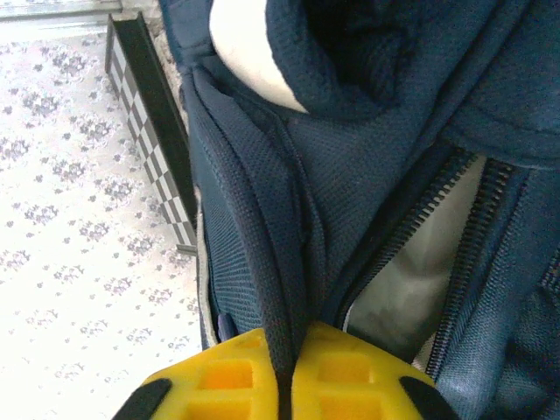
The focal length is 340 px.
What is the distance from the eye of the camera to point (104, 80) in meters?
0.616

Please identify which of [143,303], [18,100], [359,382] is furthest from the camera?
[143,303]

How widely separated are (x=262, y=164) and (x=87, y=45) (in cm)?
68.6

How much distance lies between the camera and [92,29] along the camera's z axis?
59.3cm

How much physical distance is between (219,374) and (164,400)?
0.015 m

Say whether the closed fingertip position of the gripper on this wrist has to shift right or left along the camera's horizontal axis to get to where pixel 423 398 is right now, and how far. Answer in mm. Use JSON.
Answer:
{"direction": "right", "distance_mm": 23}

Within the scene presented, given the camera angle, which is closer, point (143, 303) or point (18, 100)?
point (18, 100)

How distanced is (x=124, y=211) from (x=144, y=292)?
0.554 feet

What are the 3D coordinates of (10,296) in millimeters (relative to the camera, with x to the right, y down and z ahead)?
(-459, 146, 572)

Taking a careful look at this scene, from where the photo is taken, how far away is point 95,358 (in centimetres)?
64.9

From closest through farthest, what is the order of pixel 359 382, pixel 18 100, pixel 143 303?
pixel 359 382, pixel 18 100, pixel 143 303

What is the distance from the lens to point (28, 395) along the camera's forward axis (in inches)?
23.55

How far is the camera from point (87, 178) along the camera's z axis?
616 millimetres

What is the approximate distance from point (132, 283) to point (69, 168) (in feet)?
0.803

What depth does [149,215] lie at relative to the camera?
0.678 meters

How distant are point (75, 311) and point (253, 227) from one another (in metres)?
0.695

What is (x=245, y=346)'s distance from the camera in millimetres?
77

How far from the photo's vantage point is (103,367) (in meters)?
0.658

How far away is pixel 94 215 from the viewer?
62.6cm

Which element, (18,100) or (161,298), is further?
(161,298)

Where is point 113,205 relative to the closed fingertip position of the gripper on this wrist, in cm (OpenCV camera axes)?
(-31.9, -4.4, 54.8)

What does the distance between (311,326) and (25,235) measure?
25.99 inches

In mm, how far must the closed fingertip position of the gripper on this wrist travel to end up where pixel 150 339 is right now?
702

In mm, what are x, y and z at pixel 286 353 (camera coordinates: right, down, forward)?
(1, 29, 69)

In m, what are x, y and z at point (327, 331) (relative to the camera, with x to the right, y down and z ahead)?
(0.011, 0.030, 0.084)

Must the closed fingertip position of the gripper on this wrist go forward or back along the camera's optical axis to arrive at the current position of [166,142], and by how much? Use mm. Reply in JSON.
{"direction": "forward", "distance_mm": 387}
